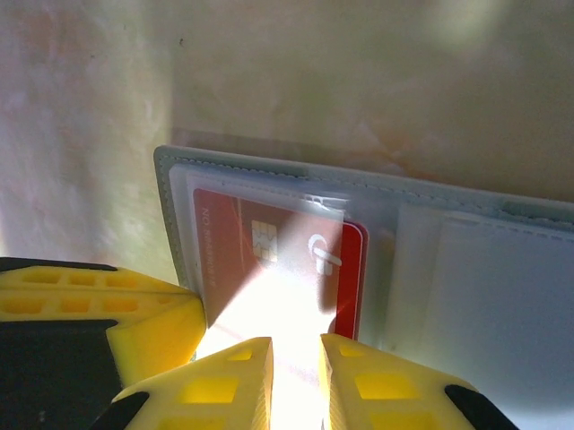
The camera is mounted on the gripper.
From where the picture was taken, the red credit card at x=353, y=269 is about 83mm away.
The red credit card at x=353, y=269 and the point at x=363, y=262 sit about 3mm from each other.
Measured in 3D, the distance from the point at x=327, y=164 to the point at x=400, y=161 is 19mm.
